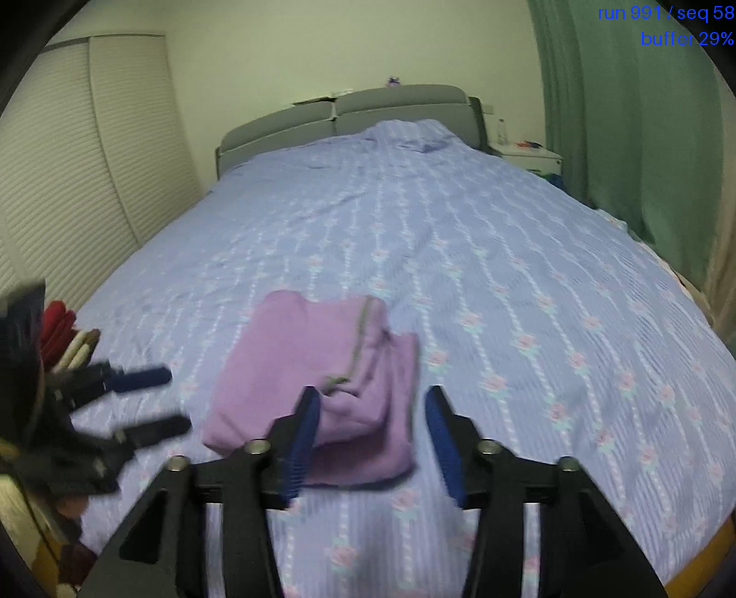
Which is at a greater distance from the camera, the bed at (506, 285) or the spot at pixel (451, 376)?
the bed at (506, 285)
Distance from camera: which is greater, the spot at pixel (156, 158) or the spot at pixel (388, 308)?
the spot at pixel (156, 158)
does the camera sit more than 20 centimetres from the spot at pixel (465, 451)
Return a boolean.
false
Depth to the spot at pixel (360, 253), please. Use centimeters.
43.6 centimetres
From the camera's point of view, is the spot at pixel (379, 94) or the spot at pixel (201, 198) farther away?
the spot at pixel (201, 198)
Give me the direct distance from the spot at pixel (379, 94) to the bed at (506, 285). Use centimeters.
168.3 centimetres
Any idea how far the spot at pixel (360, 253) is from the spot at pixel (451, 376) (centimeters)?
25.7 centimetres
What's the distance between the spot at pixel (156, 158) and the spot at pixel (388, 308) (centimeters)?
219.4 centimetres
